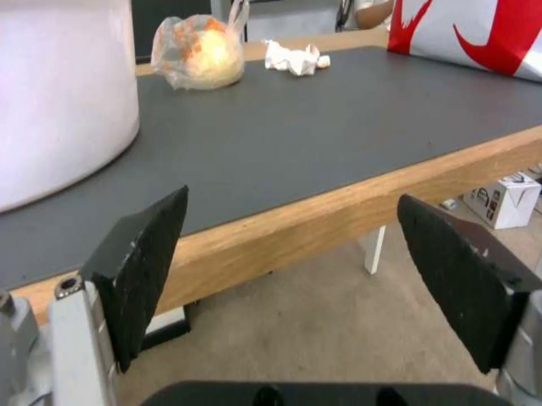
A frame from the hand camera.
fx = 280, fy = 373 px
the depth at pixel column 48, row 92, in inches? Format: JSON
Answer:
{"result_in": 6}
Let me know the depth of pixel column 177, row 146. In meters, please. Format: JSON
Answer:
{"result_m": 0.23}
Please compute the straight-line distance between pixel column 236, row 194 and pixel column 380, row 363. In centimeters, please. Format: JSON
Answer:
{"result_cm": 108}
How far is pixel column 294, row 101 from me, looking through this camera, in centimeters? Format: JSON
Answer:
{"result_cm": 32}
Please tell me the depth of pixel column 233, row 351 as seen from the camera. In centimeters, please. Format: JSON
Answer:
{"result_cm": 102}
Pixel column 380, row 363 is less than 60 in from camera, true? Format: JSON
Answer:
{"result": true}
